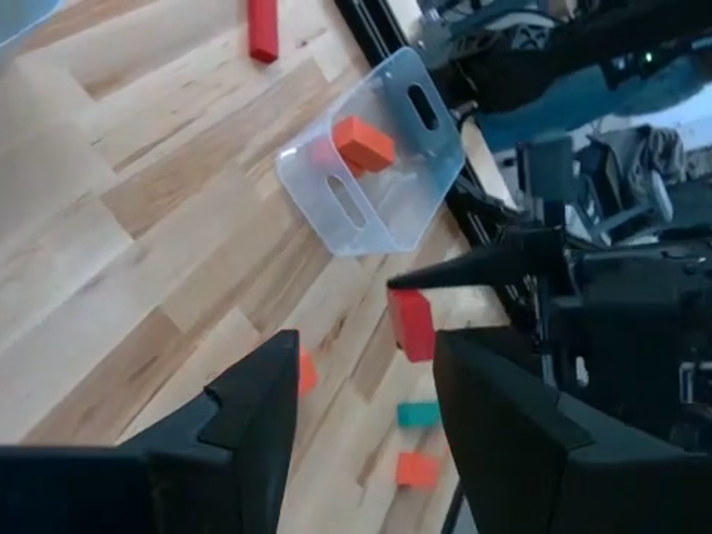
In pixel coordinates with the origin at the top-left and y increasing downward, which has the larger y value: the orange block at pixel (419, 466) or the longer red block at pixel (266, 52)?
the orange block

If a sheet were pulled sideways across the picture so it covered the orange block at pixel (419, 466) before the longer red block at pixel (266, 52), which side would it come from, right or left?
right

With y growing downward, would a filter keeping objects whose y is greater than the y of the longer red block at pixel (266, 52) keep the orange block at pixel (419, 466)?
yes

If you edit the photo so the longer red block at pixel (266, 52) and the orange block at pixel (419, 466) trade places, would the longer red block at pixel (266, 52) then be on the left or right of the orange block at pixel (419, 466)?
right

